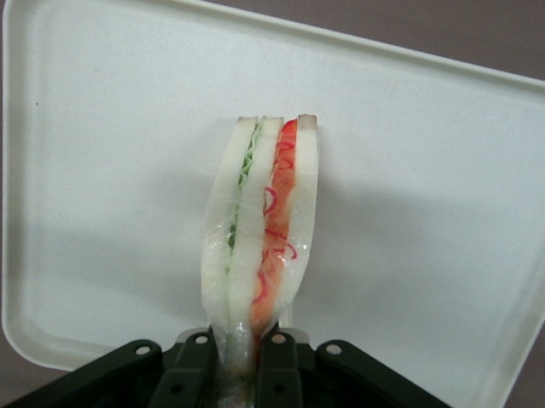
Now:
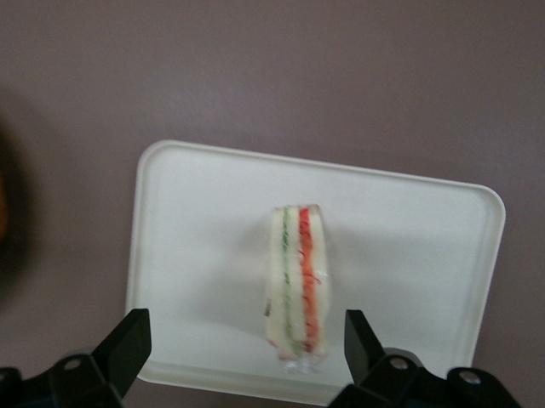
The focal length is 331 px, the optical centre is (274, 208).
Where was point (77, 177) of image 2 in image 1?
out of view
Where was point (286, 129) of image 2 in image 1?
out of view
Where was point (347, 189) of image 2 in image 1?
[364, 91]
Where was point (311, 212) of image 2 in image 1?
[301, 127]
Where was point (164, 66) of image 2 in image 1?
out of view
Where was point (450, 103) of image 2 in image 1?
out of view
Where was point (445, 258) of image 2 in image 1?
[505, 215]
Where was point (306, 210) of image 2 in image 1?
[294, 123]
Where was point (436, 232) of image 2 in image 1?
[498, 173]
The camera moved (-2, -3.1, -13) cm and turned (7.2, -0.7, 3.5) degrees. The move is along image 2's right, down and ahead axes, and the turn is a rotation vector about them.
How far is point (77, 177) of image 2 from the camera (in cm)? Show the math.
In image 1: out of view, so can't triangulate
Depth by eye ≈ 34.9 cm
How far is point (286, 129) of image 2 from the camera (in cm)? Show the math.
In image 1: out of view, so can't triangulate
Depth by eye ≈ 34.2 cm
